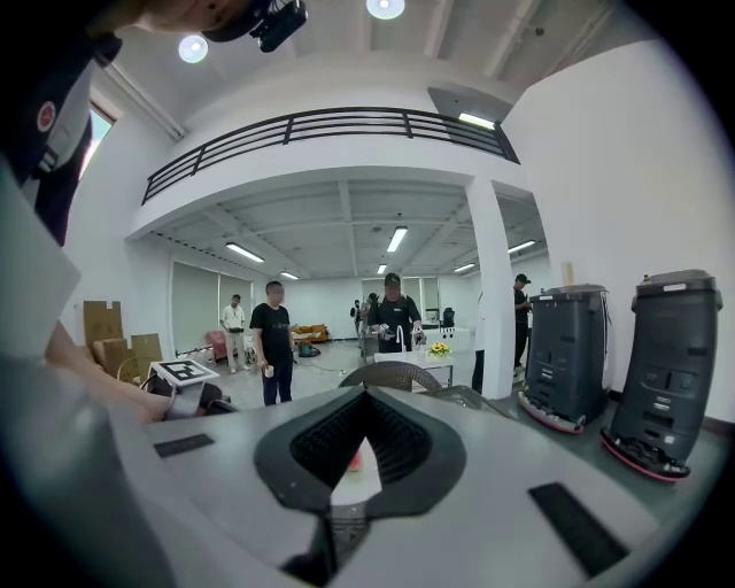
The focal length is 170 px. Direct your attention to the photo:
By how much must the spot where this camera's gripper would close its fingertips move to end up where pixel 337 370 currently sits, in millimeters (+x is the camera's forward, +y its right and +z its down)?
(3287, -637, 1387)

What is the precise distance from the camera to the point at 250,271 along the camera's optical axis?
4732mm

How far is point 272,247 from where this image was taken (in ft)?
11.44

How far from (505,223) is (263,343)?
4446 millimetres

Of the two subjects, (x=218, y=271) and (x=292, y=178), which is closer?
(x=292, y=178)

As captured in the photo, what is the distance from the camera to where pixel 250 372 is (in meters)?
3.06

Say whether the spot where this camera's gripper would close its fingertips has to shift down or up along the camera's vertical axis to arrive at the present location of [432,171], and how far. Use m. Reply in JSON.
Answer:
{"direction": "up", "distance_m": 1.326}

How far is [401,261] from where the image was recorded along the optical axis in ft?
15.86

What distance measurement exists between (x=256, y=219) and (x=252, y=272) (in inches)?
118.54

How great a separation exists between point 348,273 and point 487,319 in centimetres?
407.2

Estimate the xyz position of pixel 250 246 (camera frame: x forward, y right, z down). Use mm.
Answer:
(3223, -2526, -1167)

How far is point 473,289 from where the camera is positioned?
16.154 ft

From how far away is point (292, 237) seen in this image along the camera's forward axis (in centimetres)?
317.1

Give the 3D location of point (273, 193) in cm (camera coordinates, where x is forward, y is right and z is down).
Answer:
(184.4, -120.5, -136.7)

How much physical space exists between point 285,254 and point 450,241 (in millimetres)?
4105

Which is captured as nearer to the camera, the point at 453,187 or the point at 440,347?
the point at 440,347

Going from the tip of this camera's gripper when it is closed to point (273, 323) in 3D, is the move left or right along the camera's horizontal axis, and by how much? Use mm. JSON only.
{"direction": "left", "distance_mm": 932}

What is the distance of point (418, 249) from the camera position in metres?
4.36

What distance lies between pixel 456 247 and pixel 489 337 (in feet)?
11.35

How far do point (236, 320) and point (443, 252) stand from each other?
208.14 inches

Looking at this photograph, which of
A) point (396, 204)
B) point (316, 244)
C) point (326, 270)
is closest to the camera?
point (396, 204)

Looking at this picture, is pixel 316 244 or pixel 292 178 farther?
pixel 316 244

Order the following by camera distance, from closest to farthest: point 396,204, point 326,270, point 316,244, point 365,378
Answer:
point 365,378 → point 396,204 → point 316,244 → point 326,270

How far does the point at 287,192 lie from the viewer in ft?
6.16

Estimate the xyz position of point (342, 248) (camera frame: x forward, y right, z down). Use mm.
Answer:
(4126, -628, -1274)

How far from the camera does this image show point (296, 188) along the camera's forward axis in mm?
1848

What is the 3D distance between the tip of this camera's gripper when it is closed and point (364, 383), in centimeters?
87.1
